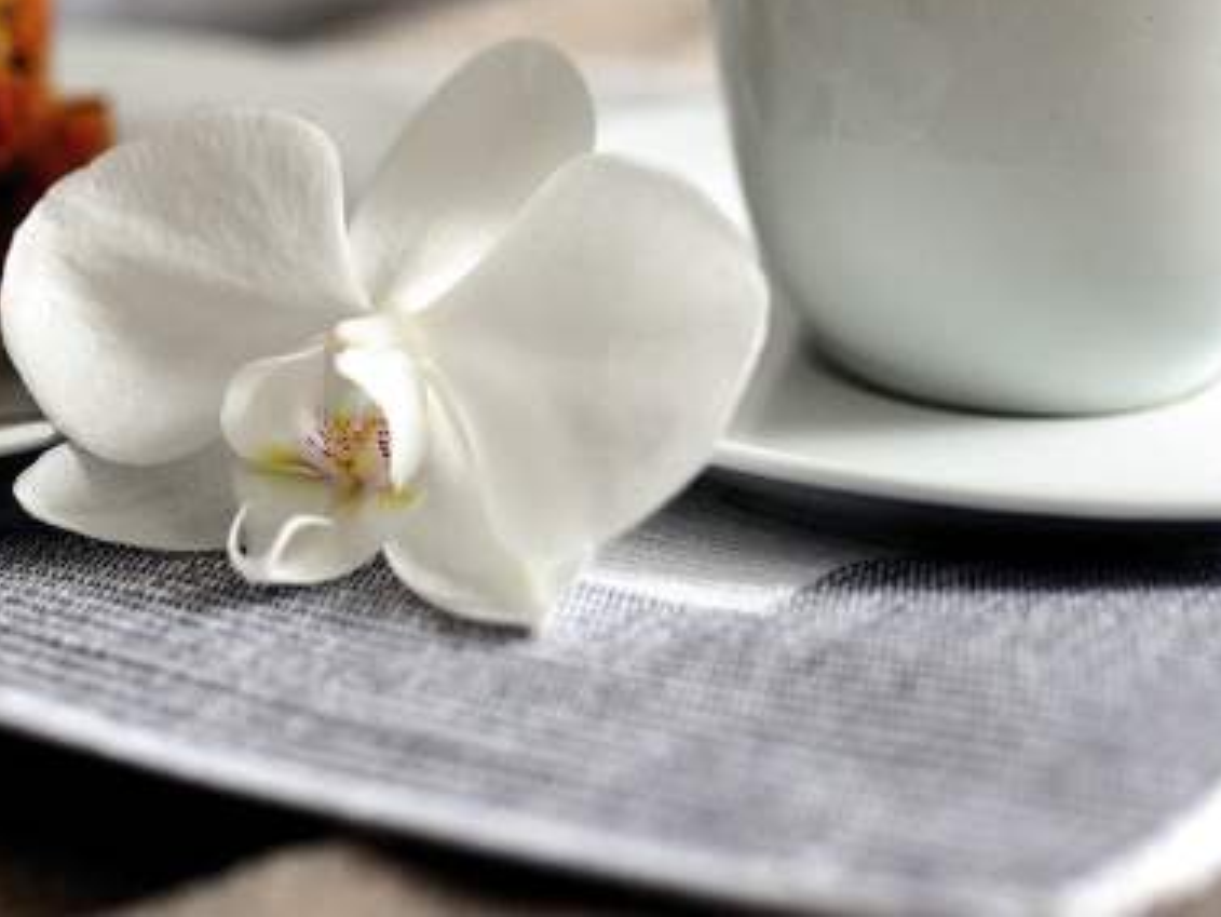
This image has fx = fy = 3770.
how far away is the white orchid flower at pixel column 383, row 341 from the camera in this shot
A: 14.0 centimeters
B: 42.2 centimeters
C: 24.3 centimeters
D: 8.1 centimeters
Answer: B
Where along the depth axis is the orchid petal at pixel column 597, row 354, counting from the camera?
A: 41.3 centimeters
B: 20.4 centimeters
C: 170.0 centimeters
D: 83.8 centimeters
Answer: A
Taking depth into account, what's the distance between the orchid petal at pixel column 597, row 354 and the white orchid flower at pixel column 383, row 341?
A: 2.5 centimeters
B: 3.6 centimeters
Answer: A
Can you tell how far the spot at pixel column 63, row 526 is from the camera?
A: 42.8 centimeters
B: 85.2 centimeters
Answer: A
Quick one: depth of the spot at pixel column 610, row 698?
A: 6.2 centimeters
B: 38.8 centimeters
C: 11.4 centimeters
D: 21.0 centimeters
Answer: B
